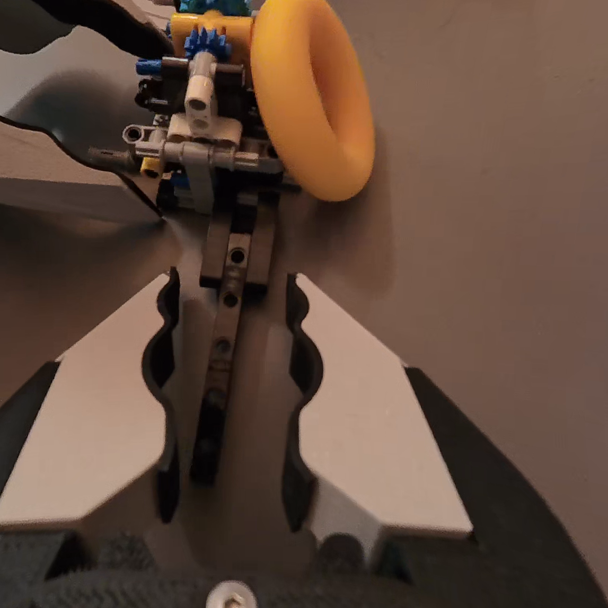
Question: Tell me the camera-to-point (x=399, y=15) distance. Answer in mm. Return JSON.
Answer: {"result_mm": 205}

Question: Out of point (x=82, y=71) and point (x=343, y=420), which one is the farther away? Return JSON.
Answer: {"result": "point (x=82, y=71)"}

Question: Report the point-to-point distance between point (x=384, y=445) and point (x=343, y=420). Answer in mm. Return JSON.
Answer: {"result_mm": 8}

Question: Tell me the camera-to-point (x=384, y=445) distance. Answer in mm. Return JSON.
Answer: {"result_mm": 78}

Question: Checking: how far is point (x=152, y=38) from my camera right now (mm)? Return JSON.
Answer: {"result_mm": 153}

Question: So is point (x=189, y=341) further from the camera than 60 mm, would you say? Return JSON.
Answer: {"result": true}

